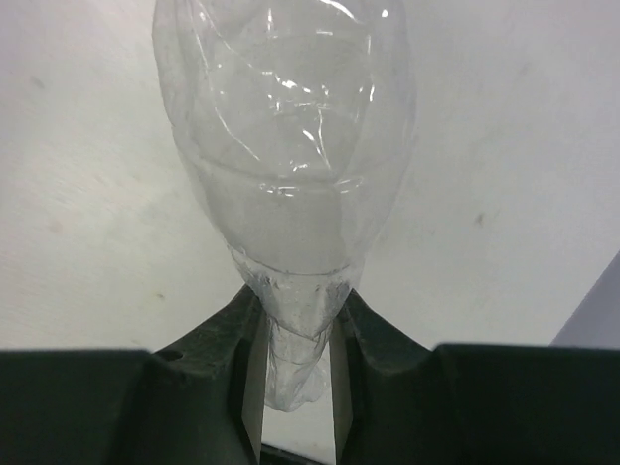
(1) depth check: the spot at pixel <573, 165> beyond the spot at pixel <226, 365>?
A) Yes
B) No
Solution: A
(2) Estimate how far from the lens the spot at pixel <56, 213> is.
A) 0.47 m
B) 0.70 m
C) 0.31 m
Solution: C
(3) How far is the spot at pixel <529, 193> from me, looking through this camera?
A) 0.86 m
B) 0.39 m
Solution: B
(4) Quick one: depth of the spot at pixel <52, 156>?
A) 0.16 m
B) 0.30 m
C) 0.09 m
Solution: B
(5) Is the spot at pixel <122, 69> out past 0.2 m from the camera?
A) Yes
B) No
Solution: A
